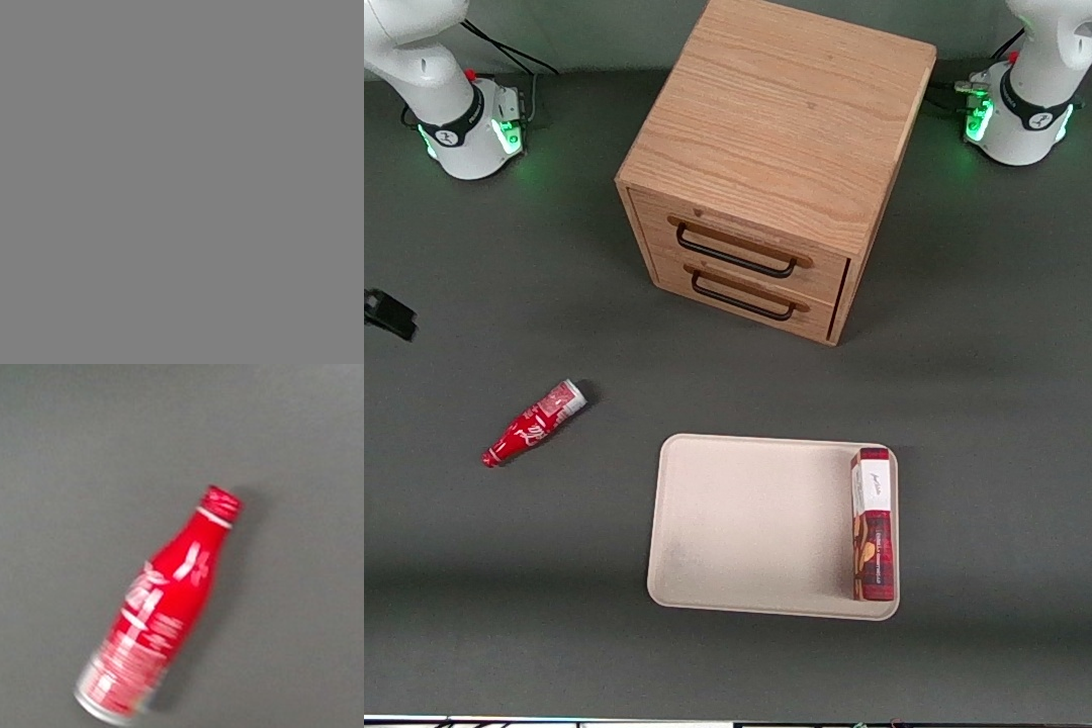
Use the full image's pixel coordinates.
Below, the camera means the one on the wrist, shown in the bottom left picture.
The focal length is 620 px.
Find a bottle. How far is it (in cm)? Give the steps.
Position in the image: (157, 610)
Edge pixels: (98, 718), (227, 493)
Span in pixels = √((227 - 98)² + (718 - 493)²) = 259 px
True span ≈ 18.8 cm
Depth = focal length × true span / span in pixels = 620 × 18.8 / 259 = 45.0 cm
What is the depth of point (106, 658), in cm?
44.1
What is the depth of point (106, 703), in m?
0.448
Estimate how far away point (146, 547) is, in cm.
46.8
